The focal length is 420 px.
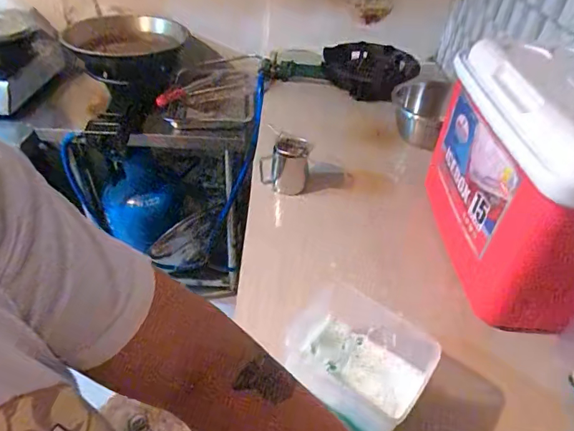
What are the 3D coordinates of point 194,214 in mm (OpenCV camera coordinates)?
(-311, -3, 1399)

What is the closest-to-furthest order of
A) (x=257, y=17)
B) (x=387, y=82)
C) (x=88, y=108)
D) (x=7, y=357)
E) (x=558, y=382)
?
(x=7, y=357) < (x=558, y=382) < (x=387, y=82) < (x=88, y=108) < (x=257, y=17)

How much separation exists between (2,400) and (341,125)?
1.154 m

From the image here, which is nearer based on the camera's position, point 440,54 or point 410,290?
point 410,290

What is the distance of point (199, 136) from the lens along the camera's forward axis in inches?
49.54

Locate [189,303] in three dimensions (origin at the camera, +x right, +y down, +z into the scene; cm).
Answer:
(-7.6, 7.0, 32.8)

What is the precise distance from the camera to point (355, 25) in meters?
1.557

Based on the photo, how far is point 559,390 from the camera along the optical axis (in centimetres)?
56.8

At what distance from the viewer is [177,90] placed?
118.7 centimetres

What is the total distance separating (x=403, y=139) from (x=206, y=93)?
0.611 meters

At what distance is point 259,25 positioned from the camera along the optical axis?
1.484 meters

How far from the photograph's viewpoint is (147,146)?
127.9 centimetres

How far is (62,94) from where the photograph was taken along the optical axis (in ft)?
4.191

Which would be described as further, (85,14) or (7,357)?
(85,14)

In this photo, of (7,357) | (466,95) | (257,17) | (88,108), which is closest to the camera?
(7,357)

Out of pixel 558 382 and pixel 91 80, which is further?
pixel 91 80

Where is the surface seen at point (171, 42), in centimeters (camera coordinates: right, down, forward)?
(-39.3, -58.8, 141.4)

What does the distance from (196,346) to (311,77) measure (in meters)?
1.060

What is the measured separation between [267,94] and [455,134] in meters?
0.739

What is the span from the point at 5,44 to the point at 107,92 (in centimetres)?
31.4

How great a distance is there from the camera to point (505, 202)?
0.565 m

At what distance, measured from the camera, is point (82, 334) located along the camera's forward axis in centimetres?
25.2

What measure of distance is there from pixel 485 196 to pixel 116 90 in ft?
3.627
